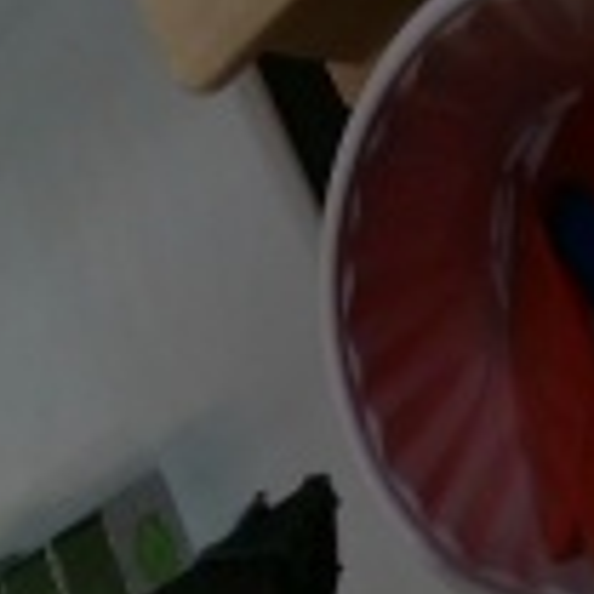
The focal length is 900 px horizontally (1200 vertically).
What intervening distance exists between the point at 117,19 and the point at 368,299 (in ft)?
0.545

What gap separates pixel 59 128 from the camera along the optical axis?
0.340 m

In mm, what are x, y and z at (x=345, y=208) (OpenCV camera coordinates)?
(10, -14, 189)

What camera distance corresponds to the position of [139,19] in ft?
1.067

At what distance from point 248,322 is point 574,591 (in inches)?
6.19

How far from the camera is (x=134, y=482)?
1.087ft

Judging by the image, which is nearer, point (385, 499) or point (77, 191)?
point (385, 499)

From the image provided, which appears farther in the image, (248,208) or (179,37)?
(248,208)

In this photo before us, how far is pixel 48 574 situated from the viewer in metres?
0.311

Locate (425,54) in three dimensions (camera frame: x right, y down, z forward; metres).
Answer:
(0.027, -0.037, 0.187)

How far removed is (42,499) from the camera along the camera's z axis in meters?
0.355

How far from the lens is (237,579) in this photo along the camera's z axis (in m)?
0.105

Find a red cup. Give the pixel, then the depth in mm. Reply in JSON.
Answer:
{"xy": [431, 294], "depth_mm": 226}

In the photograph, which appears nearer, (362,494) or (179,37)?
(179,37)

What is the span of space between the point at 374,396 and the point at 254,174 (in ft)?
0.426

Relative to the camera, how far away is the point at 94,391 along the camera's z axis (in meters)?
0.342

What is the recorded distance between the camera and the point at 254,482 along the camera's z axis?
0.319 metres

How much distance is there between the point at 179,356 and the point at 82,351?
4.0cm
